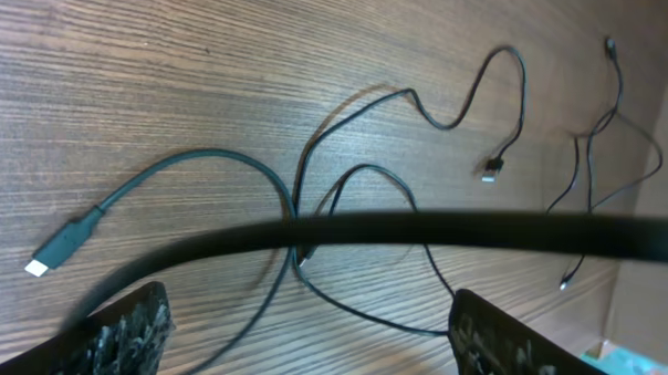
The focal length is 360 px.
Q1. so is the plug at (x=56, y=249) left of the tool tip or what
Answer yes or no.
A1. Yes

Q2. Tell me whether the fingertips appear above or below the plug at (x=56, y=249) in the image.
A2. Below

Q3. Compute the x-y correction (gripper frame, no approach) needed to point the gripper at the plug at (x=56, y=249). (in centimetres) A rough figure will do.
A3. Left 12cm and down 3cm

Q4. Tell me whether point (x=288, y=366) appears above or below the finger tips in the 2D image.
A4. Below

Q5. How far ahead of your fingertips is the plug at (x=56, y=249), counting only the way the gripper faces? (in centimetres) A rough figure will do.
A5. 7cm

